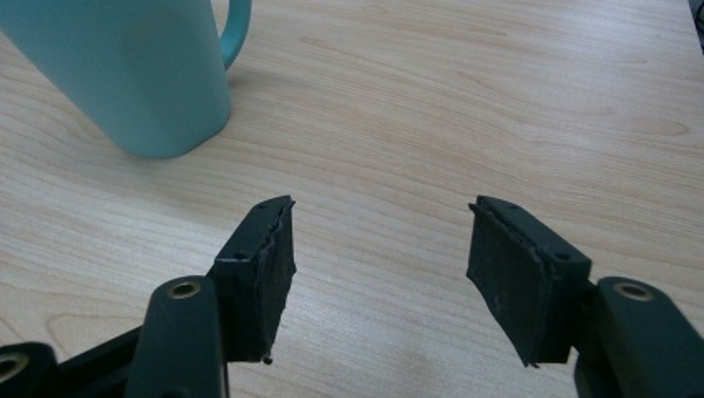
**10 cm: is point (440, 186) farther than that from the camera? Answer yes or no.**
Yes

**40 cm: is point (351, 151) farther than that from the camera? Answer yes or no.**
No

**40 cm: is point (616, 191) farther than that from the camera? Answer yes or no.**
No

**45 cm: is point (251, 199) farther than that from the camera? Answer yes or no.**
No

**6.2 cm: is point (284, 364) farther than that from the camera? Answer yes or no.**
Yes

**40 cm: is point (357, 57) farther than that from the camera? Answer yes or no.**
No

